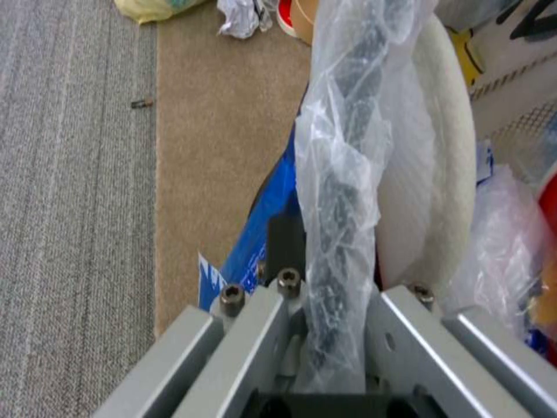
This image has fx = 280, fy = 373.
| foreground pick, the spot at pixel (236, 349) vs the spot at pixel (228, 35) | spot at pixel (236, 349) |
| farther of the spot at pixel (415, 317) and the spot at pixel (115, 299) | spot at pixel (115, 299) |
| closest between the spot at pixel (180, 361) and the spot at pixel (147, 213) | spot at pixel (180, 361) |
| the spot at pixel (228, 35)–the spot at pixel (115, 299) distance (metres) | 0.49 |
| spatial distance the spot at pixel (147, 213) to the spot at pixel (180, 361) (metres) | 0.47 |
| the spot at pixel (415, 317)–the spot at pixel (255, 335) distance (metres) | 0.04 |
